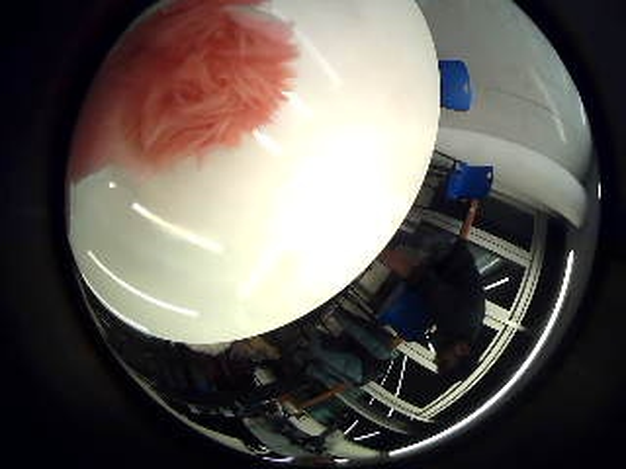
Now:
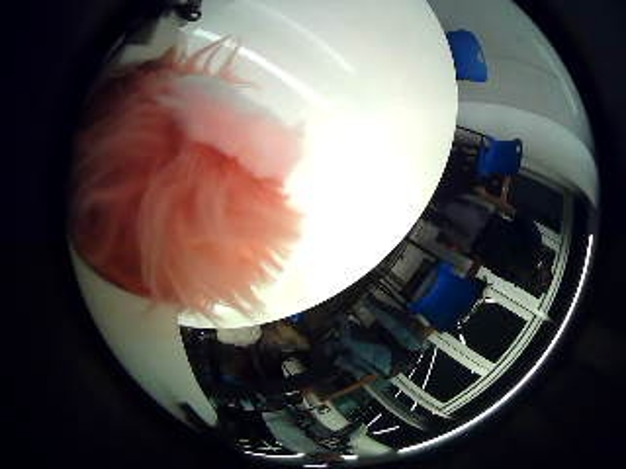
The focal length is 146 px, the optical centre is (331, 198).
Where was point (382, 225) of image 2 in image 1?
[357, 252]
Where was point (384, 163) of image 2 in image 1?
[364, 200]
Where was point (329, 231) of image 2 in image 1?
[311, 261]
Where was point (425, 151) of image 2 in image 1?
[401, 185]
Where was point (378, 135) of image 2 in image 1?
[362, 177]
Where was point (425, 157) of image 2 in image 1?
[400, 190]
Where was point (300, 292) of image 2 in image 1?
[281, 312]
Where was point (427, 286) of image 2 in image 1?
[394, 298]
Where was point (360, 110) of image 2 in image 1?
[351, 155]
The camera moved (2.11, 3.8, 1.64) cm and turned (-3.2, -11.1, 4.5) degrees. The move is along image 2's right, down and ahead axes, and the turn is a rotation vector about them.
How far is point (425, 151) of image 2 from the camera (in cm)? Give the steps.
Match in image 1: (401, 185)
Lens distortion: too large to triangulate
Estimated depth ≈ 27.5 cm
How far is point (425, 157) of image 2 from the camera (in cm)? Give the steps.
Match in image 1: (400, 190)
Lens distortion: too large to triangulate
Estimated depth ≈ 28.1 cm
